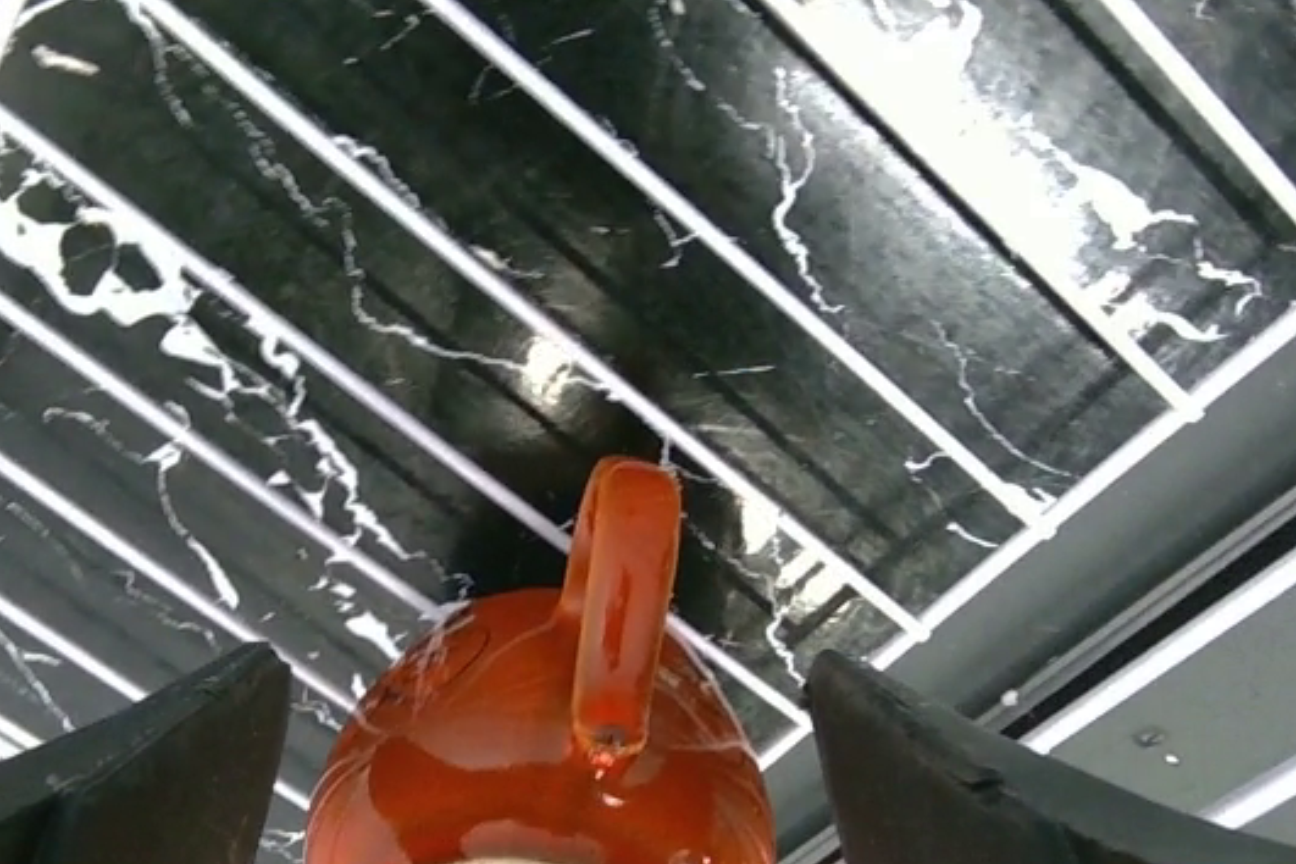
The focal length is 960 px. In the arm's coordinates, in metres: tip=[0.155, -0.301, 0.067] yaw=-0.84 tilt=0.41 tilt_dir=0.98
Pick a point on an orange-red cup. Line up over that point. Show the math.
Orange-red cup: at (540, 848)
Spot straight below the gripper: (552, 662)
Error right in the picture ≈ 0.000 m
Error up in the picture ≈ -0.022 m
Picture right, in the arm's axes = (cos(yaw), sin(yaw)) = (cos(-0.84), sin(-0.84)) = (0.667, -0.745)
Picture up, in the arm's axes = (-sin(yaw), cos(yaw)) = (0.745, 0.667)
Move = error right · picture right + error up · picture up = 0.000 · (0.667, -0.745) + (-0.022) · (0.745, 0.667) = (-0.016, -0.015) m
Goal = tip + move = (0.155, -0.301) + (-0.016, -0.015) = (0.139, -0.316) m
Distance to move = √((-0.016)² + (-0.015)²) = 0.022 m
Lined up to begin with (within 0.02 m)? 0.022 ≥ 0.02, so no
